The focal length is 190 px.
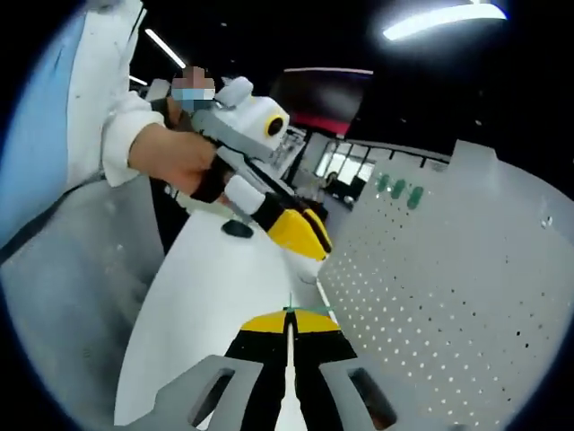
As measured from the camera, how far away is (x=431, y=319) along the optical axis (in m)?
0.187

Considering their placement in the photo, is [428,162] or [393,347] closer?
[393,347]

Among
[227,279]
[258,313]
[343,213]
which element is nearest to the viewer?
[258,313]

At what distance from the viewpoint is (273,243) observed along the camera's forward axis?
0.618 metres

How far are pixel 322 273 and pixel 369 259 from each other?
6.84 inches

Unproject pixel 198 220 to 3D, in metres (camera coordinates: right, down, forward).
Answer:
(-0.282, -0.006, 0.539)

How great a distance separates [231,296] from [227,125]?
304 mm

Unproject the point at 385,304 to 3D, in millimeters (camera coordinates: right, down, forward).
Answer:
(165, 144, 279)

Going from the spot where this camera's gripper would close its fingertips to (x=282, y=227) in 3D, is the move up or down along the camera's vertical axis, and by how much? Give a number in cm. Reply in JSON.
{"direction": "up", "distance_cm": 5.1}

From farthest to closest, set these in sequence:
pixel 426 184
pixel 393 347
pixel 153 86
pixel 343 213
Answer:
pixel 153 86, pixel 343 213, pixel 426 184, pixel 393 347

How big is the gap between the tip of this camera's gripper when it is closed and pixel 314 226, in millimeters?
76

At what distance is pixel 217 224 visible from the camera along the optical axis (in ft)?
1.859

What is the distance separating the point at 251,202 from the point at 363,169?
483.3 cm

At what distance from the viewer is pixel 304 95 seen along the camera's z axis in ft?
2.435

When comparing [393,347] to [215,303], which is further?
[215,303]

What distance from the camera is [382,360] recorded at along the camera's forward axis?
0.746 feet

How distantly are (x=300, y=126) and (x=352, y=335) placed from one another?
0.786 m

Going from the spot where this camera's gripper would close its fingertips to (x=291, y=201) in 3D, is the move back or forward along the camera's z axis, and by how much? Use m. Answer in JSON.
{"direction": "forward", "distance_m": 0.064}

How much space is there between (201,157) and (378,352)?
0.383m

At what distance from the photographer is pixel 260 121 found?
6.30 inches

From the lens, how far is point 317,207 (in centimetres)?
272.7

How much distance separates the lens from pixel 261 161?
0.215 m

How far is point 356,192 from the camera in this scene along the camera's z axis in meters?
2.813

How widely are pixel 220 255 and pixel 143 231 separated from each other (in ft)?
0.668

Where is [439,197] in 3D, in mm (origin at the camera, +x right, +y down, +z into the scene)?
(242, -41, 238)

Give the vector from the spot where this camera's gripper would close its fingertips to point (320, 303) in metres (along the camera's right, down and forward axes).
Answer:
(0.063, 0.143, 0.305)
